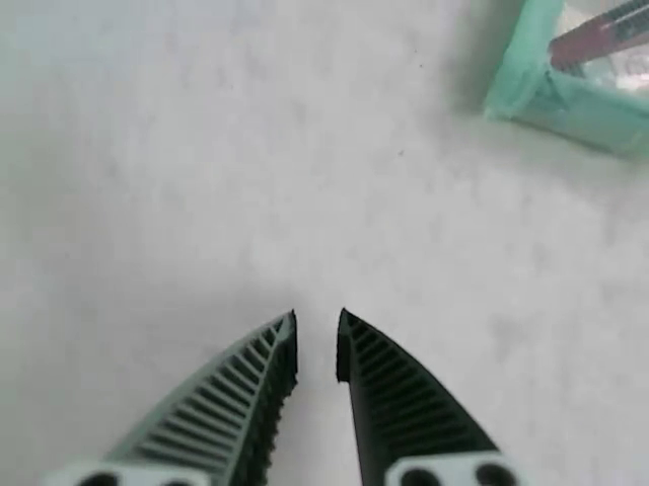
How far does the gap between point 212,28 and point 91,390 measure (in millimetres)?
147

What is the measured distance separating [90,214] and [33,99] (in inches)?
2.17

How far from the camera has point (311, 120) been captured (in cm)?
17.8

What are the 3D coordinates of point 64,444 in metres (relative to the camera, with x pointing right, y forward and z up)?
(-0.093, 0.164, -0.074)

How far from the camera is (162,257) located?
17.4 cm

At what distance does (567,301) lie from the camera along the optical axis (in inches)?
6.65

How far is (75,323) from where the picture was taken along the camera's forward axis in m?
0.170

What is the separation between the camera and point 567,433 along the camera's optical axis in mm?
161

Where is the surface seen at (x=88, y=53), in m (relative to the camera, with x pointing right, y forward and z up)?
(-0.097, 0.190, 0.077)

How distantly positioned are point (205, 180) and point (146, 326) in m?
0.059

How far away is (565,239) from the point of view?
6.81 inches

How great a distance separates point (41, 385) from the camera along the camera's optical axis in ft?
0.551

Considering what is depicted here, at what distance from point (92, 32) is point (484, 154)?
167mm

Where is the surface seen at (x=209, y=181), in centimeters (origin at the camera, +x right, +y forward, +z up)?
(-4.5, 17.8, 2.2)

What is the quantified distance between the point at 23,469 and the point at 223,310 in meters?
0.088

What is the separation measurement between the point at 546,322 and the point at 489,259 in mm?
30

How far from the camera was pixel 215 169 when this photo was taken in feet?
0.587

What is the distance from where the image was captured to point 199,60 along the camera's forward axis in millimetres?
187
